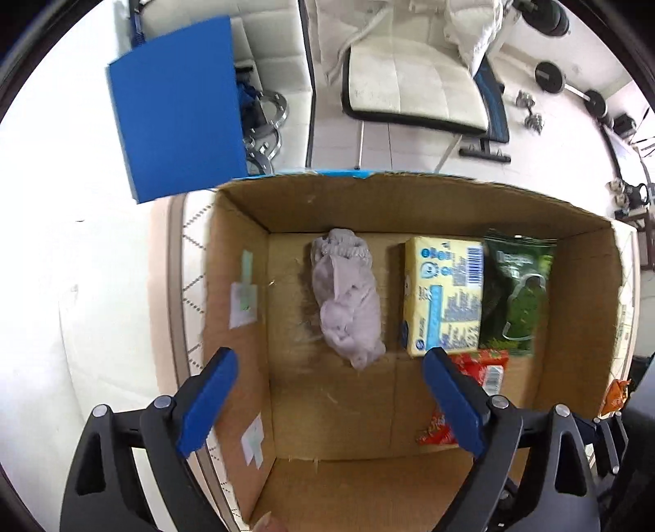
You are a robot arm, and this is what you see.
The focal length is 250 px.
The z-distance from the camera to pixel <345, 489> is 17.0 cm.
The estimated depth of pixel <457, 401> from the camera is 7.8 cm.
The depth of pixel <422, 445> is 21.5 cm.
Comparing how far pixel <164, 352> and pixel <426, 439> are from the camera, the nearer is pixel <426, 439>.
